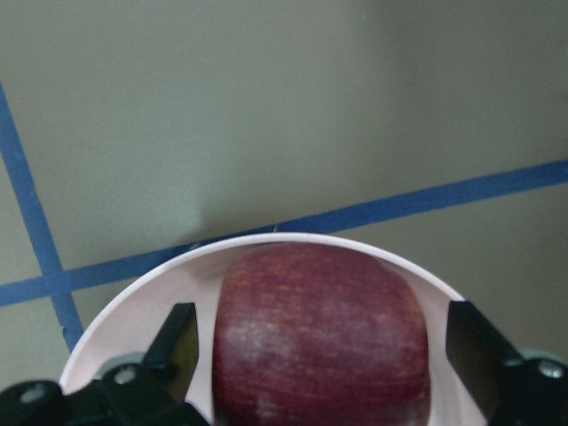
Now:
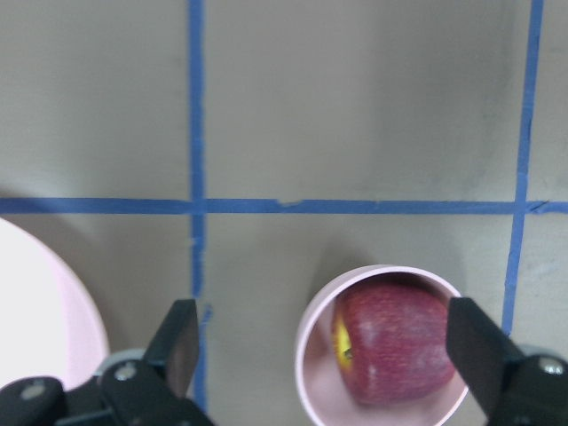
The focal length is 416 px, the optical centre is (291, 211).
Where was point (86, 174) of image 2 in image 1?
[439, 148]
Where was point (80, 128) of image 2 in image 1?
[422, 83]
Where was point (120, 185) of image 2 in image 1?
[487, 152]
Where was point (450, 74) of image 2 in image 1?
out of view
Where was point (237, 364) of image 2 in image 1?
out of view
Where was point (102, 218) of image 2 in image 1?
[469, 206]
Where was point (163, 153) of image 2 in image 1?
[544, 89]
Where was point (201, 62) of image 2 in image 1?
out of view
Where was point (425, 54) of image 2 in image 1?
out of view
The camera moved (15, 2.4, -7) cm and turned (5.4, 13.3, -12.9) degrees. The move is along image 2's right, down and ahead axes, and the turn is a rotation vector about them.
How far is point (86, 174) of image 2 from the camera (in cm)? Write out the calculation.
Match in image 1: (439, 148)
Lens distortion: small
Corrected for the turn = (439, 148) rotated by (-5.4, -13.3, 12.9) degrees = (342, 212)
Shift in x = 342 − 86 = 256 px
Pixels from centre = 342 − 291 = 51 px
Depth = (focal length × move right − pixels from centre × move ahead) / shift = (416 × 15 − 51 × (-7)) / 256 = (6240 − (-357)) / 256 = 6597 / 256 = 25.8 cm
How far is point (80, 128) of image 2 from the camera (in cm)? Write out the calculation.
Match in image 1: (422, 83)
Lens distortion: small
Corrected for the turn = (422, 83) rotated by (-5.4, -13.3, 12.9) degrees = (339, 149)
Shift in x = 339 − 80 = 259 px
Pixels from centre = 339 − 291 = 48 px
Depth = (focal length × move right − pixels from centre × move ahead) / shift = (416 × 15 − 48 × (-7)) / 259 = (6240 − (-336)) / 259 = 6576 / 259 = 25.4 cm
